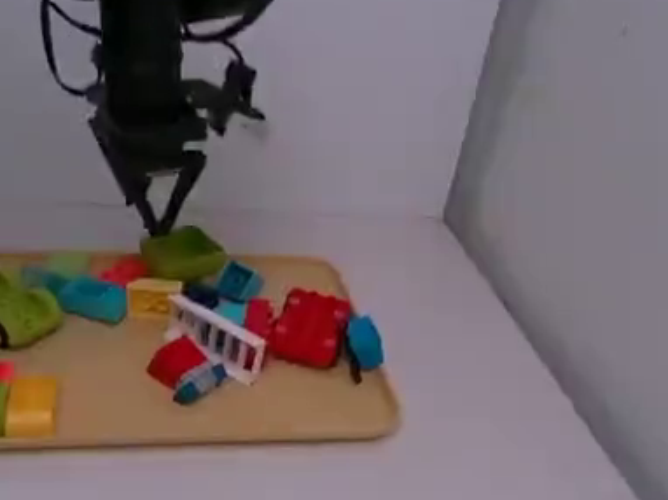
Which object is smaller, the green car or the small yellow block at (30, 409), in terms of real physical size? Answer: small yellow block
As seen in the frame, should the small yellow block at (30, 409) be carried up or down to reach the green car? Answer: up
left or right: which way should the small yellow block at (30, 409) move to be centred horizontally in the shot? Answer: right
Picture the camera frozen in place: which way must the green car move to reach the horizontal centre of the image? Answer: right
